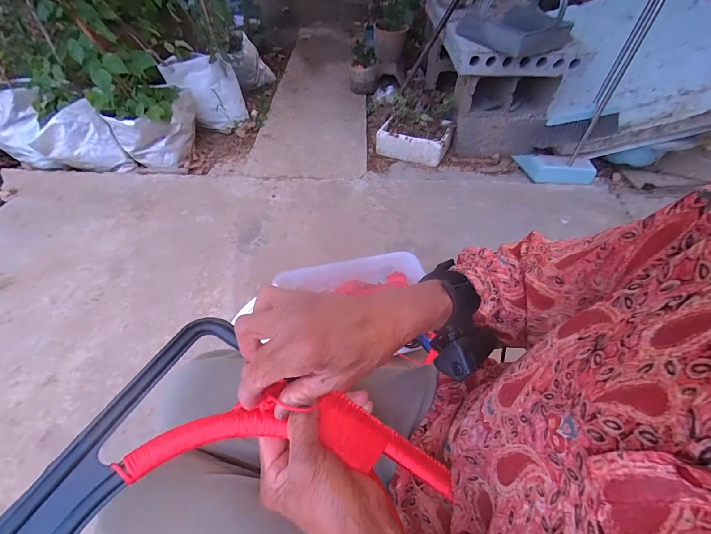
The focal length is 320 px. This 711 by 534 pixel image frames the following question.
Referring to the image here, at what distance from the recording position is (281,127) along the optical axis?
5.604 feet

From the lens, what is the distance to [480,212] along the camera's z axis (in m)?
1.261

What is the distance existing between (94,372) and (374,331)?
0.884 metres

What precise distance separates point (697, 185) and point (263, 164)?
6.346 feet

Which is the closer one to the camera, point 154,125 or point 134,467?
point 134,467

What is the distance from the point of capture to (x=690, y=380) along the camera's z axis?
0.155 metres

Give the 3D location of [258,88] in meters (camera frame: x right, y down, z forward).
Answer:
(-0.599, -1.098, 1.986)

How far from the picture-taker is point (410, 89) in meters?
2.112

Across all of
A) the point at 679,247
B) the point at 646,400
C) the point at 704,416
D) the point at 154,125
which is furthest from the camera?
the point at 154,125

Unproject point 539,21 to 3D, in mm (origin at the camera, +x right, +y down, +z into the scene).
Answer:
(641, -855, 1125)

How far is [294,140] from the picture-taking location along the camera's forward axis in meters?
1.599

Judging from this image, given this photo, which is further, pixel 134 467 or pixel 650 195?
pixel 650 195

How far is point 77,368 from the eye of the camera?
80.4cm

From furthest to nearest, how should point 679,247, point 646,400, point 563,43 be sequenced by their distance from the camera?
1. point 563,43
2. point 679,247
3. point 646,400

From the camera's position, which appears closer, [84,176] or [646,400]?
[646,400]

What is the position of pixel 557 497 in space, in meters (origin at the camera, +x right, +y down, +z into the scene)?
(0.127, 0.145, 0.203)

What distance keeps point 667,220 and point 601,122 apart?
1.368 metres

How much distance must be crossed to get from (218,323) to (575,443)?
0.930 ft

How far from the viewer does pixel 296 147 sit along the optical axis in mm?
1561

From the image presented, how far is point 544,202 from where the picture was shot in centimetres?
130.2

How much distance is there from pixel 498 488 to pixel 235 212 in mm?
1195

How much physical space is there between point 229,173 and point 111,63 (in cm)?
54.2

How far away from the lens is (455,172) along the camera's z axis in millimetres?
1427
